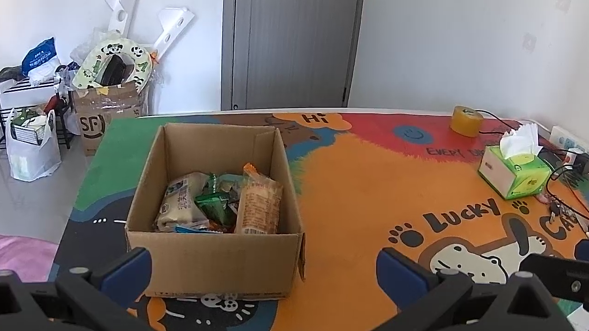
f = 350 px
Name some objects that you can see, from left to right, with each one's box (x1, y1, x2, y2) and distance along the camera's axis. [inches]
1. white plastic bag: [6, 110, 61, 182], 60.8 in
2. white plastic bag: [64, 109, 81, 135], 71.4 in
3. brown cardboard box: [73, 81, 147, 156], 65.5 in
4. brown cardboard box: [126, 123, 304, 299], 11.6 in
5. green snack bag: [194, 191, 236, 227], 15.6 in
6. green snack bag: [201, 173, 218, 196], 17.3 in
7. green snack bag: [216, 174, 244, 201], 17.0 in
8. yellow tape roll: [450, 105, 484, 138], 28.0 in
9. green tissue box: [478, 146, 552, 200], 18.7 in

